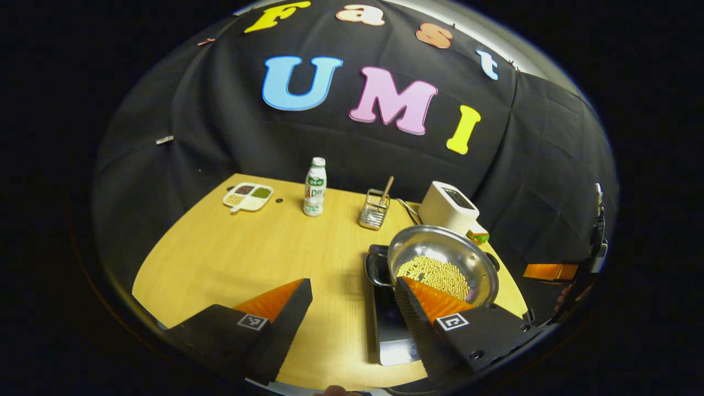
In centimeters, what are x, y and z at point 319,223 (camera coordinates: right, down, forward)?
(-10.2, 7.5, 53.6)

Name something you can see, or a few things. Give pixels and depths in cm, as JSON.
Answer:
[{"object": "steel pot", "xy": [434, 241], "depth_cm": 38.6}, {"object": "bottle", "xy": [315, 187], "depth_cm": 50.4}, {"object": "divided tray", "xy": [248, 196], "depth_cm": 53.8}, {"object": "black induction cooktop", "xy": [390, 329], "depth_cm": 21.9}, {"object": "utensil", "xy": [375, 209], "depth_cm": 54.6}, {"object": "wooden table", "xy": [231, 258], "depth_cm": 32.9}]

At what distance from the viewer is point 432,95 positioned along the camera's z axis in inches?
23.29

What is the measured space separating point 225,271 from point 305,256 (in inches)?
8.17

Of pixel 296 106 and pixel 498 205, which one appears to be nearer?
pixel 296 106

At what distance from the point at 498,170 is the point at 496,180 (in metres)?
0.068

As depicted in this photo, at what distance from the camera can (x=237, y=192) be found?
0.539 meters

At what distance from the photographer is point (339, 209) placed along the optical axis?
63.0 centimetres

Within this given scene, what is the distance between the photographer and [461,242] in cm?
36.8

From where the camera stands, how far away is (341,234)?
20.07 inches

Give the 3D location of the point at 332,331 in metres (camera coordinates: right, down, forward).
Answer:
(-0.036, 0.273, 0.238)

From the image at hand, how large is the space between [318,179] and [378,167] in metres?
0.391

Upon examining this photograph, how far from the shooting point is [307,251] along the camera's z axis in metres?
0.422

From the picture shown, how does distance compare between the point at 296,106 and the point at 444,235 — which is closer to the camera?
the point at 444,235

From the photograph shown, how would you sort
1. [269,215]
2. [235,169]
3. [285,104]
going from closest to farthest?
[269,215] < [285,104] < [235,169]

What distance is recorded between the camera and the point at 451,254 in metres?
0.373

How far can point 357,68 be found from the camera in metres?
0.522

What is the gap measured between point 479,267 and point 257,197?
709 mm
